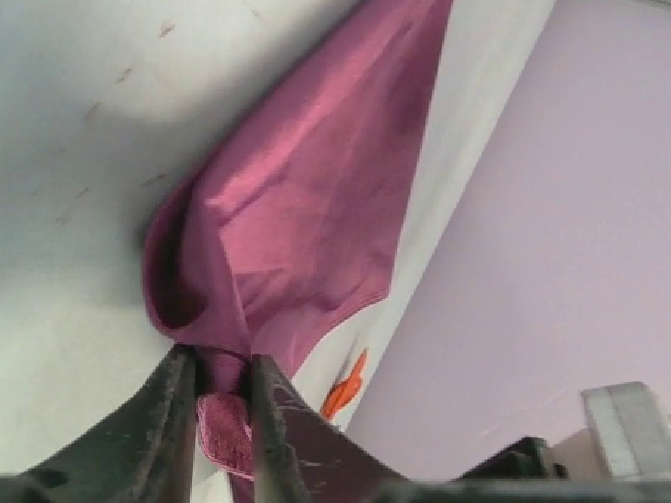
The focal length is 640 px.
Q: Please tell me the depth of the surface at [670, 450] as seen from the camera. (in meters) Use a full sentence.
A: The surface at [670, 450] appears at a camera distance of 0.247 meters.
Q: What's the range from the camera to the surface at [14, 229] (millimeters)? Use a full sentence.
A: The surface at [14, 229] lies at roughly 117 millimeters from the camera.
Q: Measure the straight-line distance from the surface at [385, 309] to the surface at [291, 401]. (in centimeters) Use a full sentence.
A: The distance of the surface at [385, 309] from the surface at [291, 401] is about 57.3 centimeters.
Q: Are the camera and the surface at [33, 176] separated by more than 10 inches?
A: No.
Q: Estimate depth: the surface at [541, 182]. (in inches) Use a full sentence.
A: From the lens, the surface at [541, 182] is about 34.7 inches away.
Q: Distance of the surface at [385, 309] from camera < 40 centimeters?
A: No.
